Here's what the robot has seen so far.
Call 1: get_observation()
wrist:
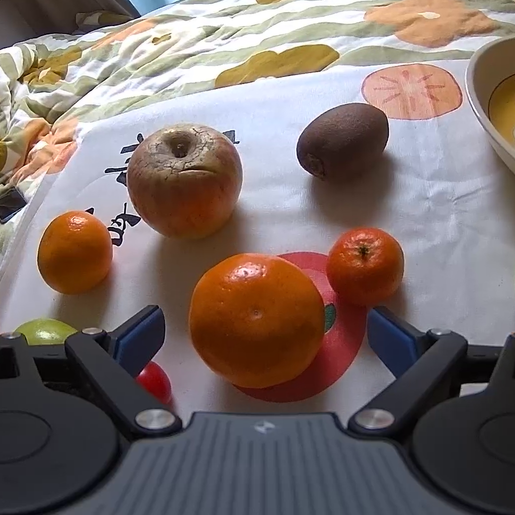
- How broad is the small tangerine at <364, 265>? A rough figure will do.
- About 39 mm.
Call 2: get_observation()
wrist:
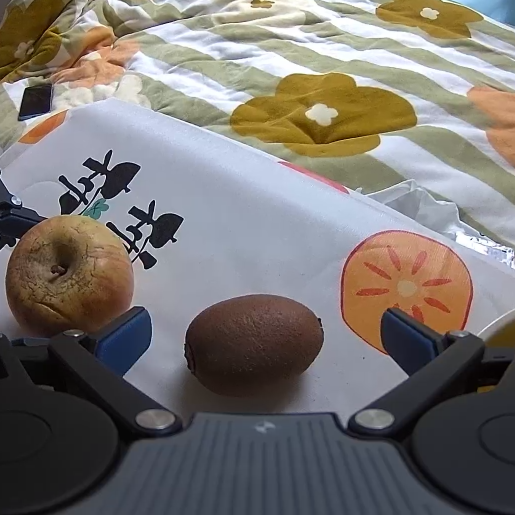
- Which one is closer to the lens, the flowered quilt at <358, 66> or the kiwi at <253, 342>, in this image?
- The kiwi.
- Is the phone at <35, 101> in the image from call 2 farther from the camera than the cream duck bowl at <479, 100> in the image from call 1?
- Yes.
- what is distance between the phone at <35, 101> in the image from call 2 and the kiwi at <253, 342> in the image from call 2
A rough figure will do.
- About 843 mm.
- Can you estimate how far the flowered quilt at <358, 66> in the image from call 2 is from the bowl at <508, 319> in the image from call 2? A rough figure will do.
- About 644 mm.
